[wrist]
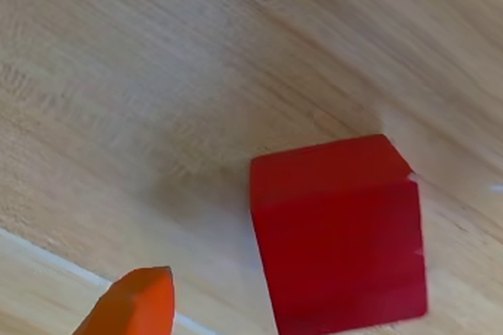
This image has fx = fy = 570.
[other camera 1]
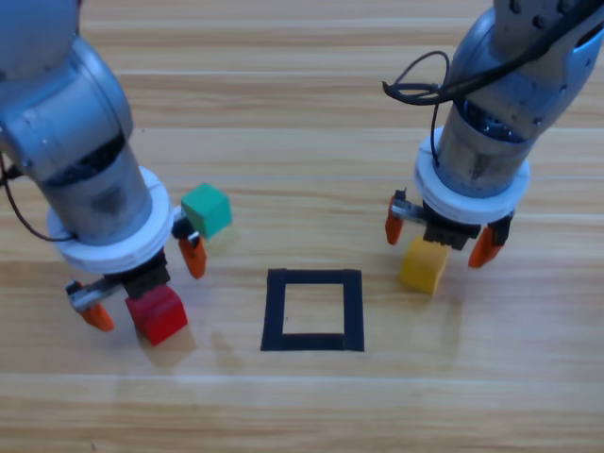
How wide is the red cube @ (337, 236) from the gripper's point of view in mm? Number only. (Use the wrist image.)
39
